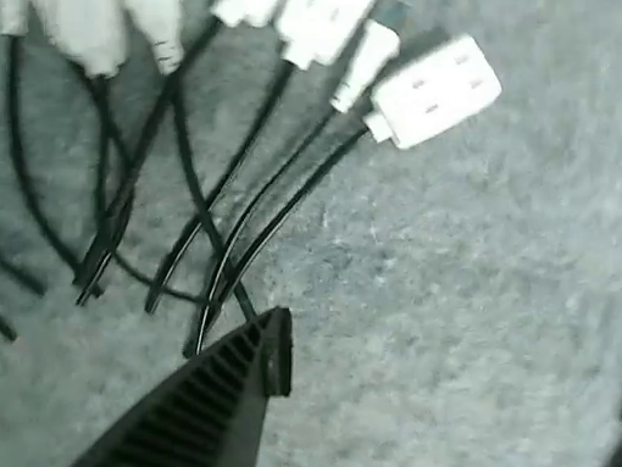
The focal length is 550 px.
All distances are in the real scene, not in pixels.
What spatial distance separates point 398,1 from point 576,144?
10.3cm

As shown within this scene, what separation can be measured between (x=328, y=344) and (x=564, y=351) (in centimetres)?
10.4

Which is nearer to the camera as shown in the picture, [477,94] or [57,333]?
[477,94]

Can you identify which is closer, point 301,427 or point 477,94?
point 477,94

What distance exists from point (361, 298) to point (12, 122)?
0.175 m

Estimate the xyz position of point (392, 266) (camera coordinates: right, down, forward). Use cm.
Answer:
(3.6, 1.5, 24.4)

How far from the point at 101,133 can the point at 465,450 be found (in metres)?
0.215

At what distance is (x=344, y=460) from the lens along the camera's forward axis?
248 mm

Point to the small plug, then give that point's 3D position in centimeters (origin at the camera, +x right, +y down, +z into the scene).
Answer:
(367, 56), at (2.4, -7.6, 23.2)

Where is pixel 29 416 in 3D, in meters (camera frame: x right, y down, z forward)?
(-0.125, 0.082, 0.255)

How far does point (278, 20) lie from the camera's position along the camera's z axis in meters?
0.247

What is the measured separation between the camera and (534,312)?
24.2 centimetres

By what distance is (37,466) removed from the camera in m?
0.256

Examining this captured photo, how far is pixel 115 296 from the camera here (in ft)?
0.825

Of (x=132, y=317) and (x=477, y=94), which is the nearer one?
(x=477, y=94)

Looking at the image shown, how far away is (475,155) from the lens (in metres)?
0.244

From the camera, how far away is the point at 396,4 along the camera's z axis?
0.246 m

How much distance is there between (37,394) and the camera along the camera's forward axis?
0.836 ft
